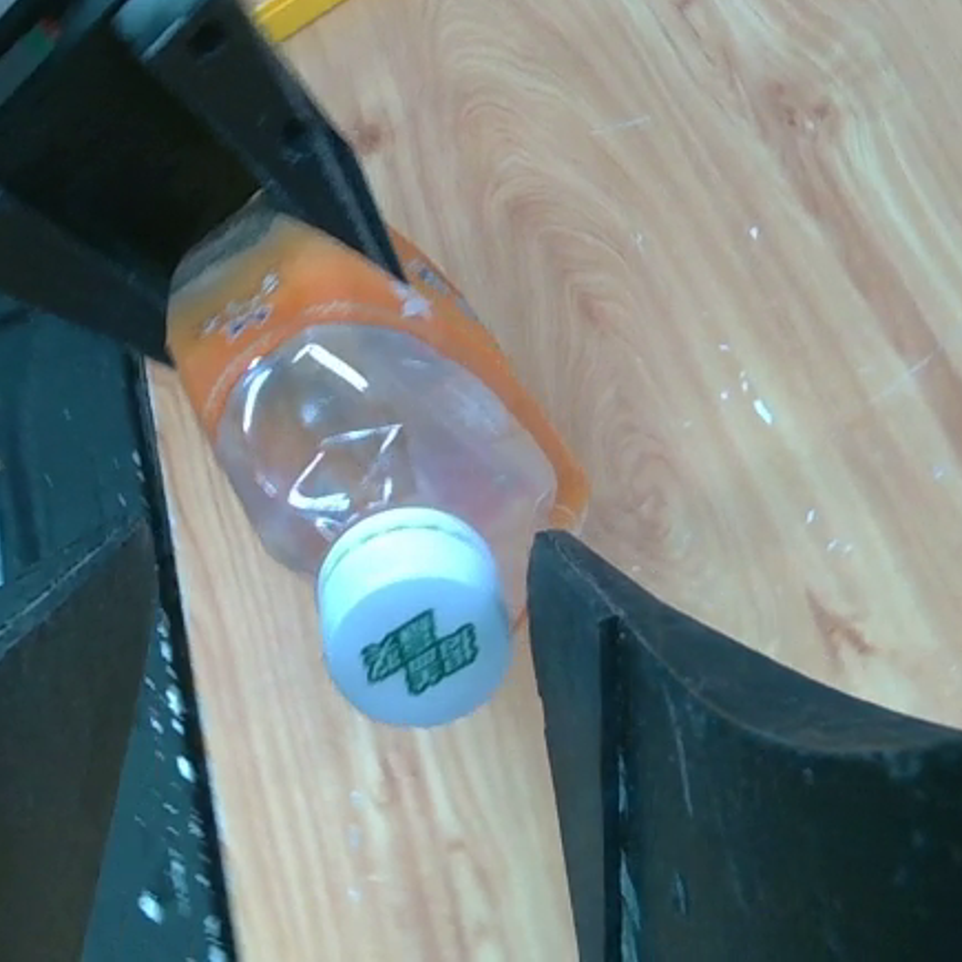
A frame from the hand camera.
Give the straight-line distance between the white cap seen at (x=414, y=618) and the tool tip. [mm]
The fingertips are 17 millimeters from the white cap seen at (x=414, y=618).
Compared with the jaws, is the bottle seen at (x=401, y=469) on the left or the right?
The bottle seen at (x=401, y=469)? right.
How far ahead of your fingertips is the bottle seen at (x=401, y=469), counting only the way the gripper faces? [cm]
Approx. 2.1 centimeters.
